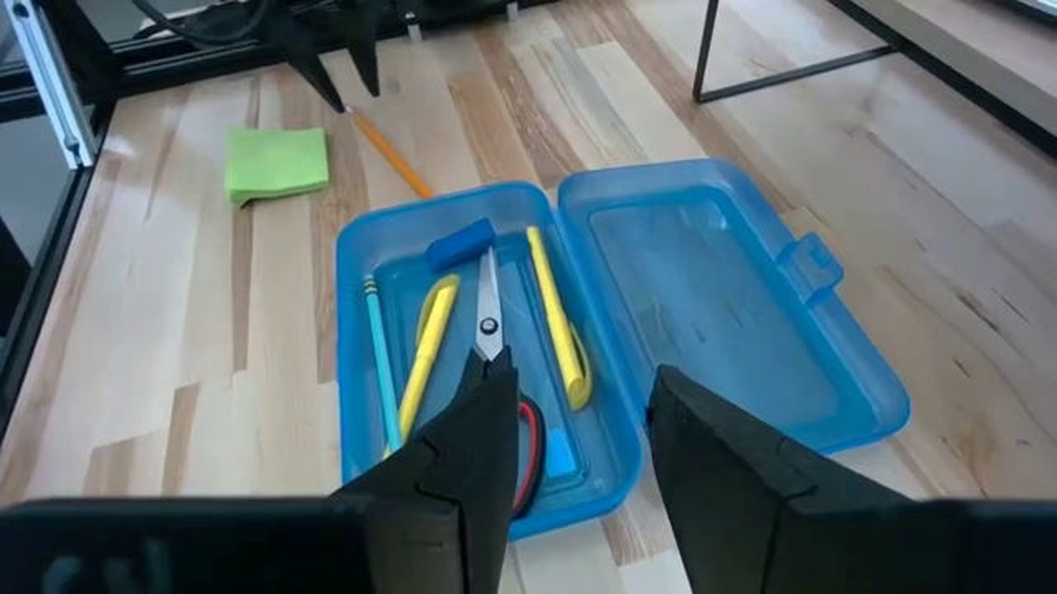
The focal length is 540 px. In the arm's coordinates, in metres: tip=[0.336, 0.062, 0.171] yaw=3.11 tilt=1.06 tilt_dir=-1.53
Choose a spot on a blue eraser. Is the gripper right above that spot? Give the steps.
Blue eraser: at (459, 246)
Spot straight below the gripper: (608, 586)
Offset right in the picture ≈ -0.084 m
Offset up in the picture ≈ 0.207 m
Picture right, in the arm's axes = (cos(yaw), sin(yaw)) = (cos(3.11), sin(3.11)) = (-1.000, 0.032)
Picture up, in the arm's axes = (-sin(yaw), cos(yaw)) = (-0.032, -1.000)
Move = offset right * picture right + offset up * picture up = -0.084 * (-1.000, 0.032) + 0.207 * (-0.032, -1.000) = (0.077, -0.210) m
Goal = tip + move = (0.336, 0.062) + (0.077, -0.210) = (0.413, -0.148) m
Length of the move = sqrt(0.077^2 + (-0.210)^2) = 0.224 m
Lined up (within 0.02 m)? 0.224 >= 0.02, so no
